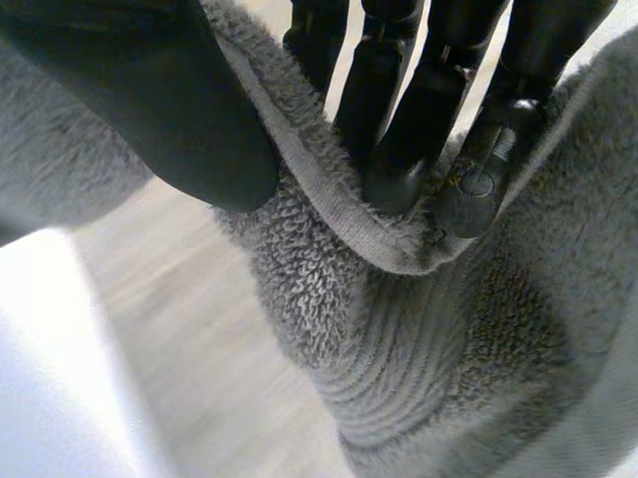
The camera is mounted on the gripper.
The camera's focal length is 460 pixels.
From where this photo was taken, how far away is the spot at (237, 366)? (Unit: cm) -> It's roughly 59.8 cm from the lens.
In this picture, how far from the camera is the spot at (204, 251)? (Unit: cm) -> Estimated at 63.3 cm.
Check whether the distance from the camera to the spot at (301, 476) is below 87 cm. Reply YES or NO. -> YES
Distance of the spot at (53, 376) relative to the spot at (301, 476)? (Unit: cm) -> Close to 30.7 cm.
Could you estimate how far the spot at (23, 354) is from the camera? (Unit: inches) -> 18.6 in or so.
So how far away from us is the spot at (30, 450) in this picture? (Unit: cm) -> The camera is 41.2 cm from the spot at (30, 450).
